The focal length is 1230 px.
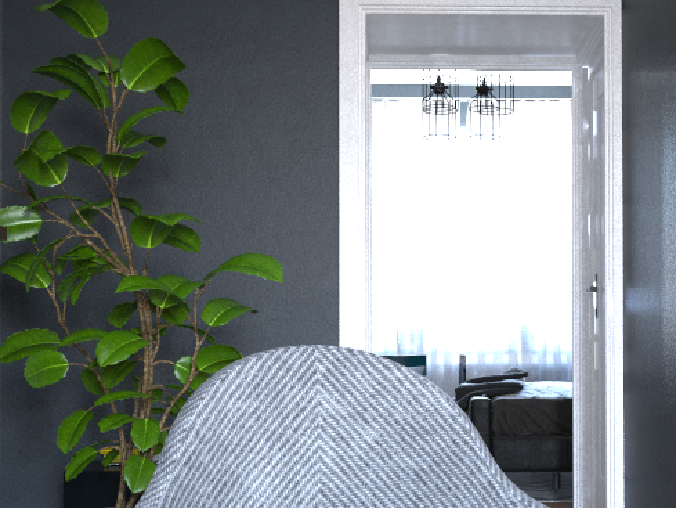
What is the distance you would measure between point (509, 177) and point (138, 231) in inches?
234

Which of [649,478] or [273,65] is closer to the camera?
[649,478]

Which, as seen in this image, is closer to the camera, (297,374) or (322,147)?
(297,374)

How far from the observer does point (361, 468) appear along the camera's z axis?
5.94 ft

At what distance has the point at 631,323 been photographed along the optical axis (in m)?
4.66

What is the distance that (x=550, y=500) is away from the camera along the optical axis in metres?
6.53

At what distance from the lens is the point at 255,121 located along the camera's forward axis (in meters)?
5.02

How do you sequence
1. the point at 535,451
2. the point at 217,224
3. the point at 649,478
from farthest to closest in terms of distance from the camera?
the point at 535,451 > the point at 217,224 > the point at 649,478

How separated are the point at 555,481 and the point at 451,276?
2820mm

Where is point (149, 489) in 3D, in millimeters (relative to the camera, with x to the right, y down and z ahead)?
(-249, 313, 1643)

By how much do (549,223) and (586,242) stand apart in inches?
144

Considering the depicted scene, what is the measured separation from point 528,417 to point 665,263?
2.77 metres

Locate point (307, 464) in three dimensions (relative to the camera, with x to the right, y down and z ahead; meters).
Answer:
(-0.04, 0.31, 1.80)

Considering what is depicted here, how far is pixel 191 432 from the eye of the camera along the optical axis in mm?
1698

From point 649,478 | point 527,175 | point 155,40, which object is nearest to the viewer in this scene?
point 155,40

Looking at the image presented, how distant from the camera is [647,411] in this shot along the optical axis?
431 cm

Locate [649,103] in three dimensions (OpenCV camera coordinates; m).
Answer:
(1.11, -0.54, 4.35)

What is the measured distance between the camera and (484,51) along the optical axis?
5.84 metres

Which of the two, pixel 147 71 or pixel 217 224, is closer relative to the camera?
pixel 147 71

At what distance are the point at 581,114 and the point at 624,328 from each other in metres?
1.43

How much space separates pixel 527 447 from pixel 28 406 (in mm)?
2782

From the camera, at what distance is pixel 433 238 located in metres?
9.45

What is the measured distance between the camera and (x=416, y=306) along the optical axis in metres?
9.43
